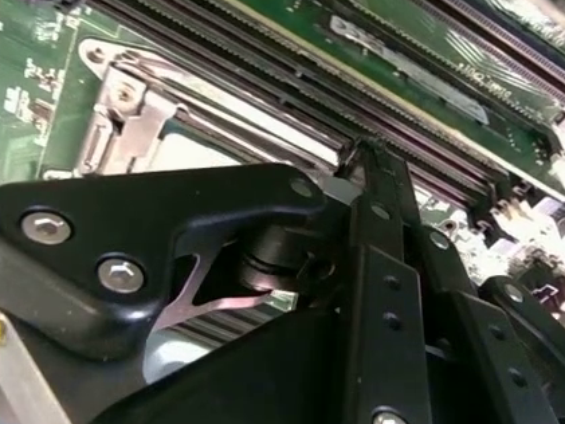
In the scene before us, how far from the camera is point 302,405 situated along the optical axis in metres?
0.072

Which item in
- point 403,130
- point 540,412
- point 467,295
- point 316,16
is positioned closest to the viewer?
point 540,412

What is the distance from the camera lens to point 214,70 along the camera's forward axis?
156 millimetres

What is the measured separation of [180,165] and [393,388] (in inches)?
4.82

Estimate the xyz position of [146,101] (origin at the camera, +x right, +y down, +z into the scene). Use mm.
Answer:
(-40, -33, 163)

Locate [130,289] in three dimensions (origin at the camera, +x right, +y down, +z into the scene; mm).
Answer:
(-20, 11, 75)

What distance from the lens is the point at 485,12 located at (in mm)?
126

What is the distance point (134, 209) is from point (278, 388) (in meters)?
0.037

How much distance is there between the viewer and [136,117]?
0.550 feet

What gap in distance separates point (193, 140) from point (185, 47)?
0.094ft

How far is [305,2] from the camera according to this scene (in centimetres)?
13.0

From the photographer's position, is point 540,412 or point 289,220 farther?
point 289,220

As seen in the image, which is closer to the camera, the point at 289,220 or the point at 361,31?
the point at 289,220

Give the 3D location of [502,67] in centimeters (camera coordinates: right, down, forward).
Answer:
(6.2, -4.1, 14.4)

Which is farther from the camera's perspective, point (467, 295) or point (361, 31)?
point (361, 31)

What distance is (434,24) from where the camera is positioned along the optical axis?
5.51 inches

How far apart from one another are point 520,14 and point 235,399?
0.398 feet

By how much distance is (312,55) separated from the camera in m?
0.152

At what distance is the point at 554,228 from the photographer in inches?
7.00

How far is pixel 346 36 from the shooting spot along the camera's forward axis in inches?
4.92

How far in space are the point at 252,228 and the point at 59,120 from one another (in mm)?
106

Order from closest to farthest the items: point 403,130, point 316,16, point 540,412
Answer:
point 540,412 → point 316,16 → point 403,130
